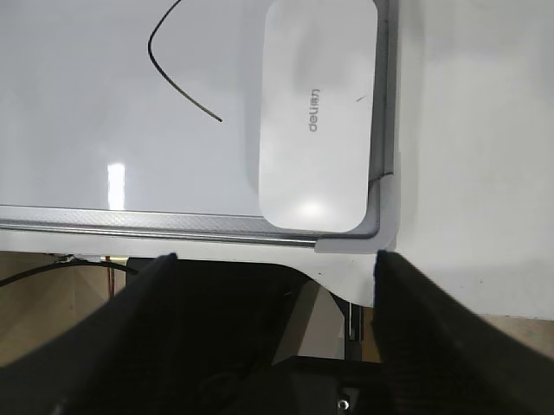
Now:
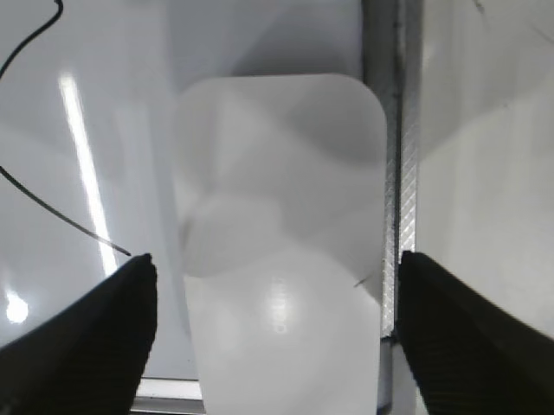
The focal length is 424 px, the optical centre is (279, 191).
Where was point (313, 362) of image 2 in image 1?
[330, 154]
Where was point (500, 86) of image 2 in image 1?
[443, 23]
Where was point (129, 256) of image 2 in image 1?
[221, 122]
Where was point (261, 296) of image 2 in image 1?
[305, 107]
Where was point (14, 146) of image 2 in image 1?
[169, 52]
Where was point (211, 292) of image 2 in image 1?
[277, 106]
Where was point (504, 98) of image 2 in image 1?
[445, 30]
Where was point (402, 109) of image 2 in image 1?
[389, 30]
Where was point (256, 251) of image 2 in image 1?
[304, 80]
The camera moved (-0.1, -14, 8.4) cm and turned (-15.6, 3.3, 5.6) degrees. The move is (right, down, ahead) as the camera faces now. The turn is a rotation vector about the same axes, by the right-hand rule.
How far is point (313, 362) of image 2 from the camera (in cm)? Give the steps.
In image 1: (330, 154)
Lens distortion: small
With the camera's turn undone = (330, 154) rotated by (15.6, -3.3, -5.6) degrees = (298, 28)
Parallax in y = 28 − 362 = -334 px
Pixels from centre = 28 − 191 = -163 px
Depth = (focal length × move down − pixels from centre × move ahead) ÷ parallax = (424 × (-14) − (-163) × 8.4) ÷ (-334) = (-5936 − (-1369.2)) ÷ (-334) = -4566.8 ÷ (-334) = 13.7 cm
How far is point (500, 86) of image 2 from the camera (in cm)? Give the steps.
In image 1: (443, 23)
Lens distortion: small
With the camera's turn undone = (443, 23) rotated by (15.6, -3.3, -5.6) degrees = (415, -143)
Parallax in y = -143 − 86 = -229 px
Pixels from centre = -143 − 191 = -334 px
Depth = (focal length × move down − pixels from centre × move ahead) ÷ parallax = (424 × (-14) − (-334) × 8.4) ÷ (-229) = (-5936 − (-2805.6)) ÷ (-229) = -3130.4 ÷ (-229) = 13.7 cm
